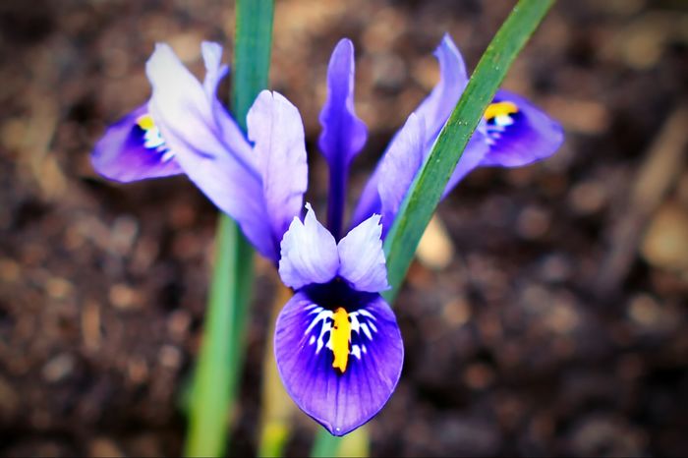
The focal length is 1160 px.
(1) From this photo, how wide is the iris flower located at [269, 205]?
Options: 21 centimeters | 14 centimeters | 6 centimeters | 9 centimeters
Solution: 6 centimeters
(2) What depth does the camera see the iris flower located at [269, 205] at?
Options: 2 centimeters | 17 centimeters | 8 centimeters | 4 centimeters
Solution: 17 centimeters
